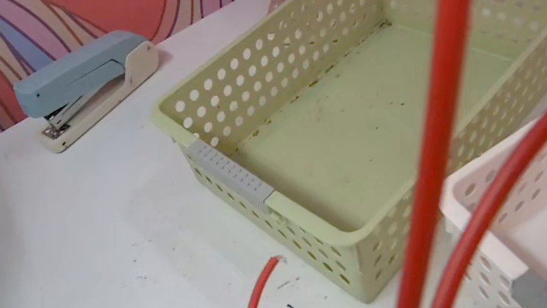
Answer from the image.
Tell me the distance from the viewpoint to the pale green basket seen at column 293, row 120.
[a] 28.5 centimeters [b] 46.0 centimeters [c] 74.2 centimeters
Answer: b
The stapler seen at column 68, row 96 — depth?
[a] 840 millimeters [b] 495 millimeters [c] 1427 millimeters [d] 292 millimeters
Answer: b
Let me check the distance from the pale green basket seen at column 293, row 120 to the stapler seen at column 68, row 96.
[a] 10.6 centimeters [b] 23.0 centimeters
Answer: b
